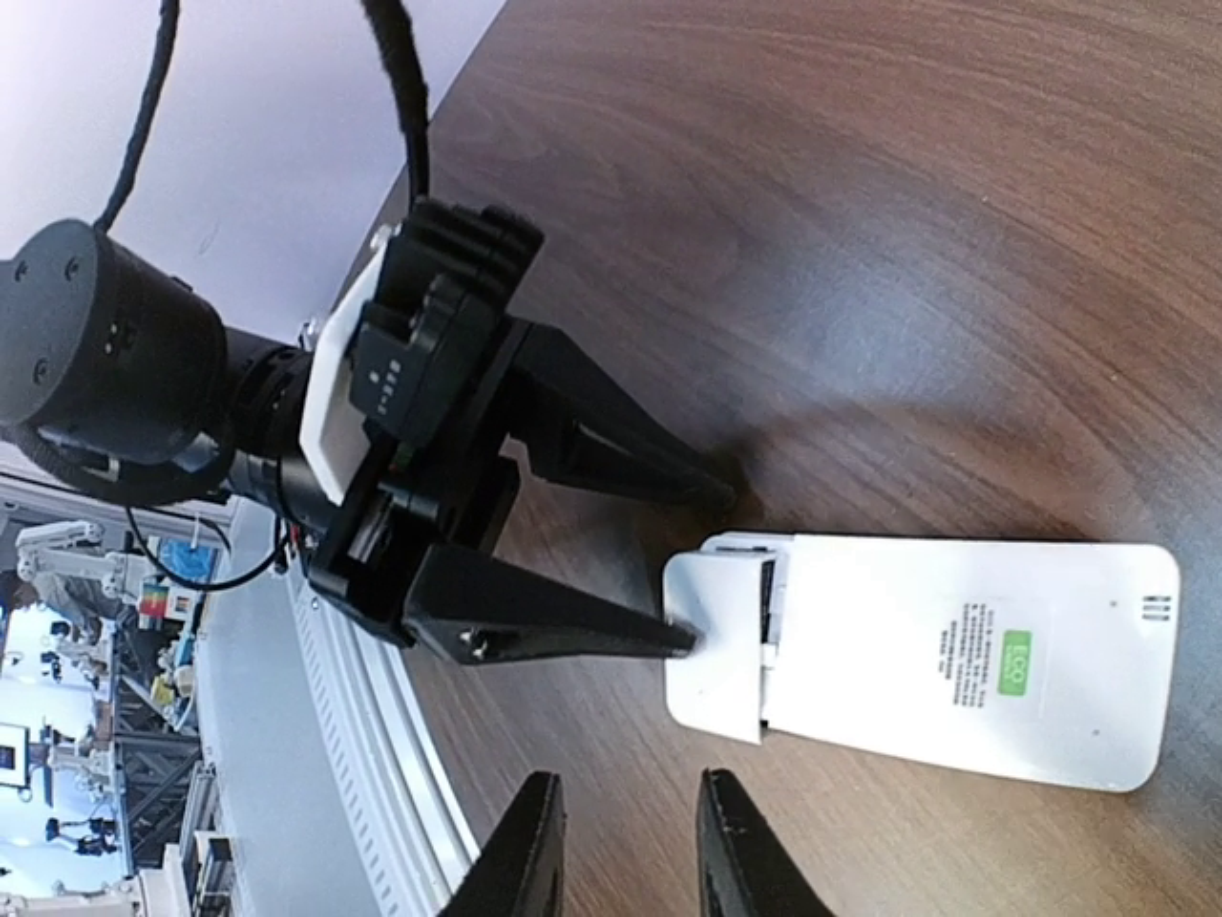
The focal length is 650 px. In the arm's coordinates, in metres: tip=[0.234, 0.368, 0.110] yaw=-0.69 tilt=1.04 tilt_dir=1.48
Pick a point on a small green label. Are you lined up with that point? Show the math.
Small green label: at (1016, 644)
Going straight down, the gripper lands at: (849, 750)
Offset right in the picture: about 0.045 m
Offset up in the picture: about 0.021 m
Picture right, in the arm's axes = (cos(yaw), sin(yaw)) = (cos(-0.69), sin(-0.69)) = (0.771, -0.637)
Picture up, in the arm's axes = (-sin(yaw), cos(yaw)) = (0.637, 0.771)
Move = offset right * picture right + offset up * picture up = 0.045 * (0.771, -0.637) + 0.021 * (0.637, 0.771) = (0.048, -0.012) m
Goal = tip + move = (0.234, 0.368) + (0.048, -0.012) = (0.282, 0.356) m
Distance to move = sqrt(0.048^2 + (-0.012)^2) = 0.049 m
Lined up (within 0.02 m)? 0.049 >= 0.02, so no
